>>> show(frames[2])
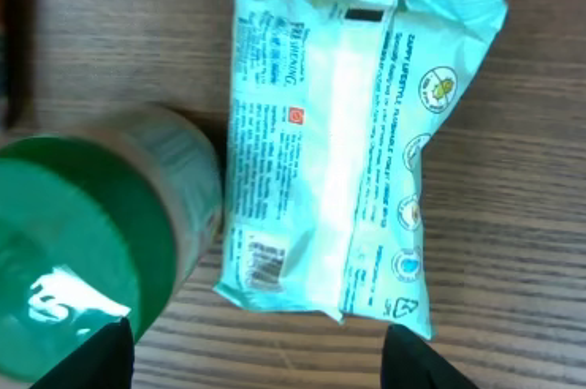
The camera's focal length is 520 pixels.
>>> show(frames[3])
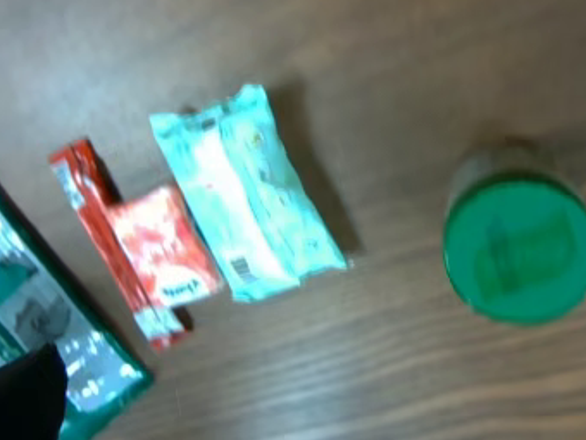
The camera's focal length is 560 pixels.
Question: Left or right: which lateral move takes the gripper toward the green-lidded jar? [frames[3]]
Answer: Right.

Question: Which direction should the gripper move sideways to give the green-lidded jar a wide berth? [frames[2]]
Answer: Right.

